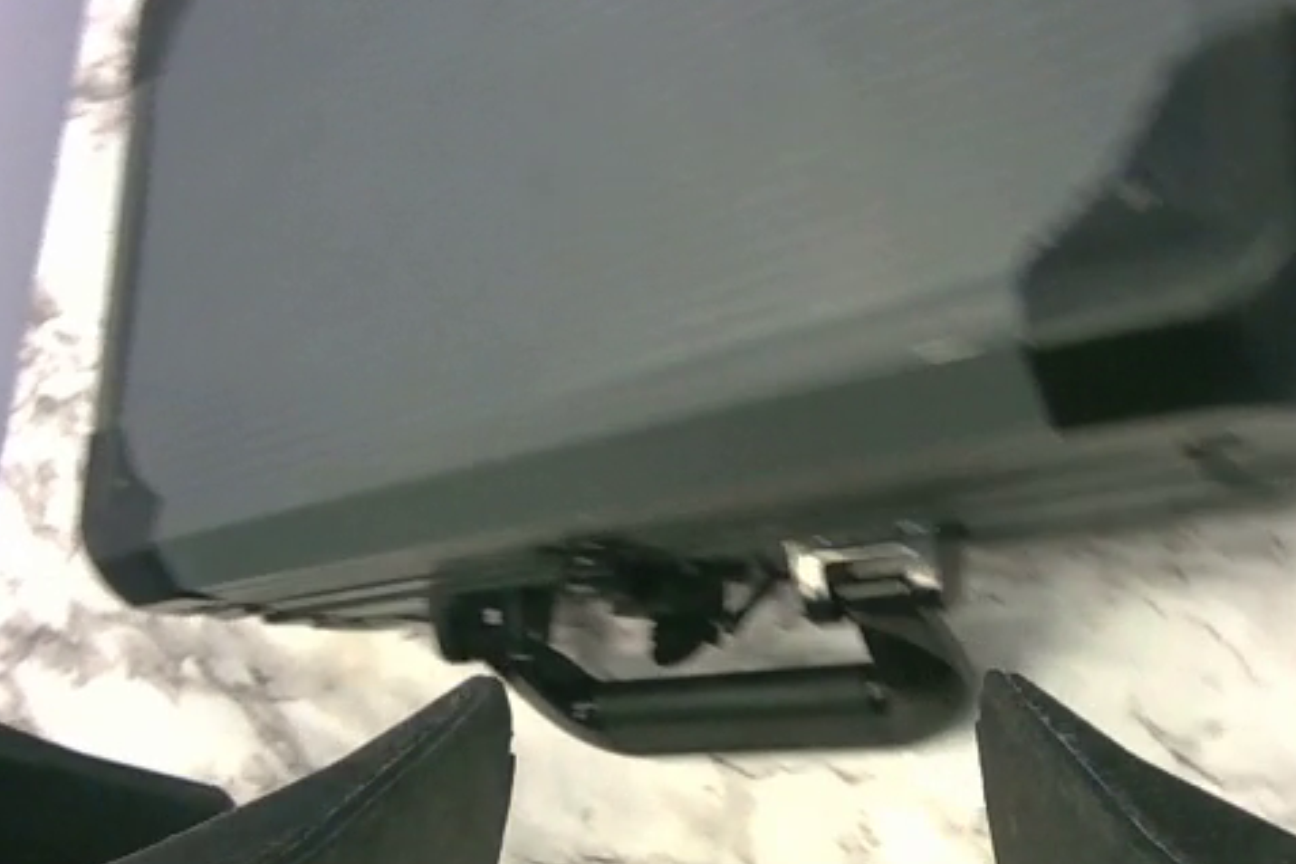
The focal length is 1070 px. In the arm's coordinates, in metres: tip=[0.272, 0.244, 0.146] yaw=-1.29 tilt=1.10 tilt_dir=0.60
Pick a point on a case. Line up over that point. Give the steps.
Case: at (658, 259)
Going straight down, the gripper lands at: (1057, 705)
Gap right in the image ≈ -0.033 m
Gap up in the image ≈ 0.083 m
Image right, in the arm's axes = (cos(yaw), sin(yaw)) = (cos(-1.29), sin(-1.29)) = (0.277, -0.961)
Image up, in the arm's axes = (-sin(yaw), cos(yaw)) = (0.961, 0.277)
Move = gap right * image right + gap up * image up = -0.033 * (0.277, -0.961) + 0.083 * (0.961, 0.277) = (0.071, 0.055) m
Goal = tip + move = (0.272, 0.244) + (0.071, 0.055) = (0.343, 0.299) m
Length of the move = sqrt(0.071^2 + 0.055^2) = 0.090 m
Already lined up (within 0.02 m)? 0.090 >= 0.02, so no
